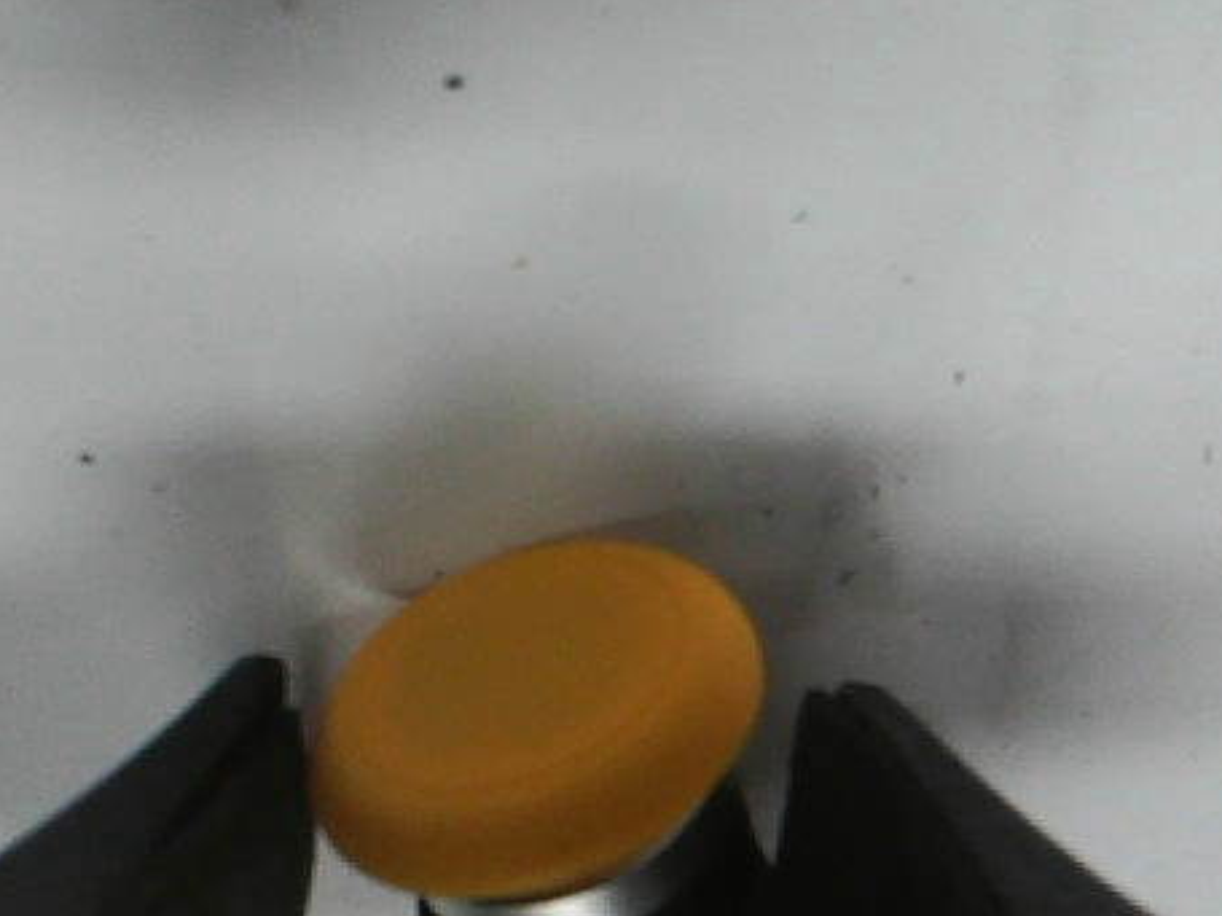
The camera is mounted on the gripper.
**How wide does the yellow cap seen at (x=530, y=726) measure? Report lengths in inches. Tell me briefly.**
1.5 inches or so.

